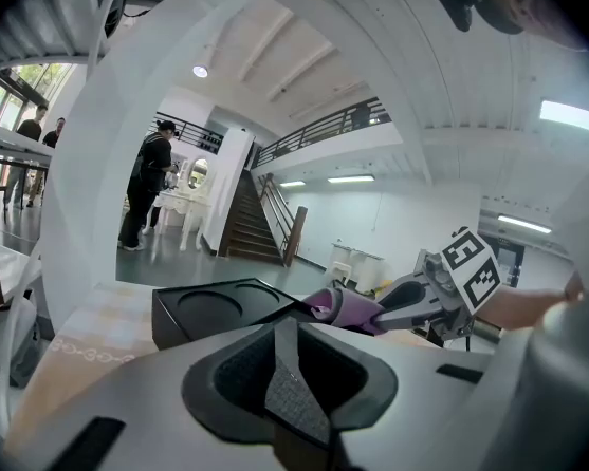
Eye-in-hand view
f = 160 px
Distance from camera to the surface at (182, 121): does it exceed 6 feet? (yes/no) Yes
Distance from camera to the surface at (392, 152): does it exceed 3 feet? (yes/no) Yes
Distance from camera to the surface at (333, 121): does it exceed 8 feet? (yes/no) Yes
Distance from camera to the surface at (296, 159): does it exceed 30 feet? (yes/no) No
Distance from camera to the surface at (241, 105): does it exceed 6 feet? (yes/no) Yes
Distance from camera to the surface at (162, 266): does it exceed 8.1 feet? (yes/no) No
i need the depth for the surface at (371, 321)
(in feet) 0.7 feet
